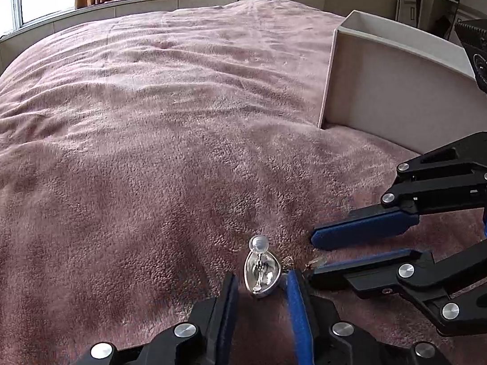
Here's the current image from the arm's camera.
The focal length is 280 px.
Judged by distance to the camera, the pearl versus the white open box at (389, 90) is closer.
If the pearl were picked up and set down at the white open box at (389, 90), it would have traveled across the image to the right.
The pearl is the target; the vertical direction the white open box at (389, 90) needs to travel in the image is down.
